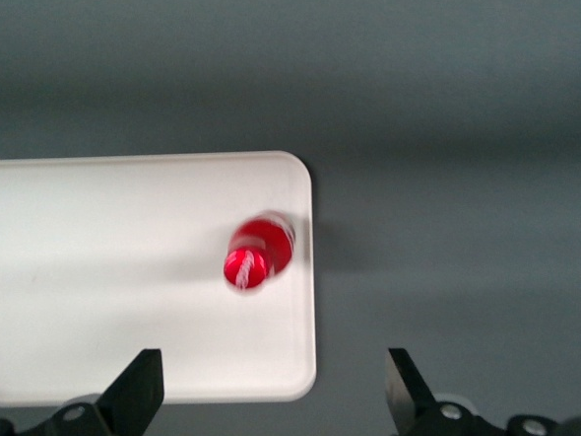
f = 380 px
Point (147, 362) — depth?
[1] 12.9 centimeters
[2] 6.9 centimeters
[1]
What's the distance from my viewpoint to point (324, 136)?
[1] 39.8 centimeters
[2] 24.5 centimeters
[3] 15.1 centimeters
[1]
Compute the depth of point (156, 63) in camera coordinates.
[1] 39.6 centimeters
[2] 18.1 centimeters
[1]
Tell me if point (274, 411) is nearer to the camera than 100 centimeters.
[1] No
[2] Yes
[2]
